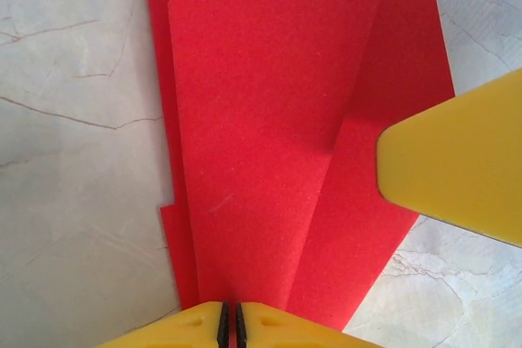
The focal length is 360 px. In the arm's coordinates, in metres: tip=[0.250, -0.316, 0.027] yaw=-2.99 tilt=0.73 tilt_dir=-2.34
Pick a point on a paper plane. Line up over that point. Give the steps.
Paper plane: at (262, 146)
Going straight down, the gripper lands at: (211, 308)
Gap right in the image ≈ 0.008 m
Gap up in the image ≈ 0.044 m
Image right, in the arm's axes = (cos(yaw), sin(yaw)) = (cos(-2.99), sin(-2.99)) = (-0.989, -0.151)
Image up, in the arm's axes = (-sin(yaw), cos(yaw)) = (0.151, -0.989)
Move = gap right × image right + gap up × image up = 0.008 × (-0.989, -0.151) + 0.044 × (0.151, -0.989) = (-0.001, -0.045) m
Target = tip + move = (0.250, -0.316) + (-0.001, -0.045) = (0.249, -0.361) m
Length of the move = √((-0.001)² + (-0.045)²) = 0.045 m
Lined up already (within 0.02 m)? 0.045 ≥ 0.02, so no
